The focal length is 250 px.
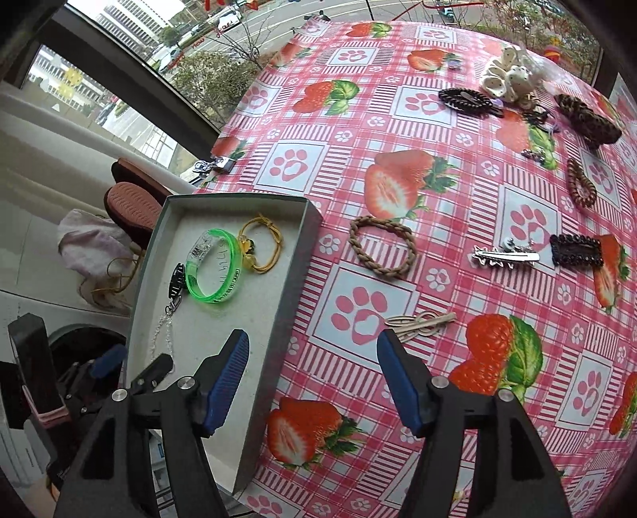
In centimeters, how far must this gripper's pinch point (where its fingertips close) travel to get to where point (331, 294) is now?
7.8

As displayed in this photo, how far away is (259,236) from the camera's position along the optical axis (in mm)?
238

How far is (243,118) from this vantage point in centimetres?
30.7

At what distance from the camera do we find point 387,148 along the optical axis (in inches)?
8.47

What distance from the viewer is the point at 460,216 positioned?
0.18 m

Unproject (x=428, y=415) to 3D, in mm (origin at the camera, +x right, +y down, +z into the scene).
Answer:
(37, 46, 63)

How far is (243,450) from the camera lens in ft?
0.53

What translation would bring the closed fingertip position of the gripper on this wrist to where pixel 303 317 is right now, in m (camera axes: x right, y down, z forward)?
(-0.008, 0.002, 0.079)

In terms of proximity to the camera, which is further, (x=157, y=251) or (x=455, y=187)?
(x=157, y=251)

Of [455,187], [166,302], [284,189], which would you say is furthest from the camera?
[166,302]

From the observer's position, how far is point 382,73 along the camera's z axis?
0.799 ft

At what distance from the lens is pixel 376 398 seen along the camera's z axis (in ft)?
0.56

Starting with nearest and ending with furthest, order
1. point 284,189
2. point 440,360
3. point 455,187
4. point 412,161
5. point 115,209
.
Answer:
point 440,360, point 455,187, point 412,161, point 284,189, point 115,209

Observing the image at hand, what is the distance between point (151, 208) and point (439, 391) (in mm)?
597

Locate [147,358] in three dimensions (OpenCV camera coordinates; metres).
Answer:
(-0.227, 0.118, 0.267)

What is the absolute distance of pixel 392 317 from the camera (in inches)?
7.09

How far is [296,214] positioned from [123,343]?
71.4cm

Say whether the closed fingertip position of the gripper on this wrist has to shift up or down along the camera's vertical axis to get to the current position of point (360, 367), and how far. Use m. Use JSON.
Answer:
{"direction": "down", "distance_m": 0.039}

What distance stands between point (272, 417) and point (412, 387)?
6.70 inches

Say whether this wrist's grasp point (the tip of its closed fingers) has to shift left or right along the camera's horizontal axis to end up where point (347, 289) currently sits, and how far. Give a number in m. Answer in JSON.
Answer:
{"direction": "right", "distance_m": 0.028}

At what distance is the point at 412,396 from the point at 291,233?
0.593 ft

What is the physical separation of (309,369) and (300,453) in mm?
86

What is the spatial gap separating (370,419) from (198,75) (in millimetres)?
4847

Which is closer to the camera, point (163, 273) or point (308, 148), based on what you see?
point (308, 148)

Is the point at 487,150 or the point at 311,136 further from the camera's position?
the point at 311,136

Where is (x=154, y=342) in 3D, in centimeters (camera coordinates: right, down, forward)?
(-20.9, 9.3, 26.7)

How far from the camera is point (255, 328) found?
0.22 meters
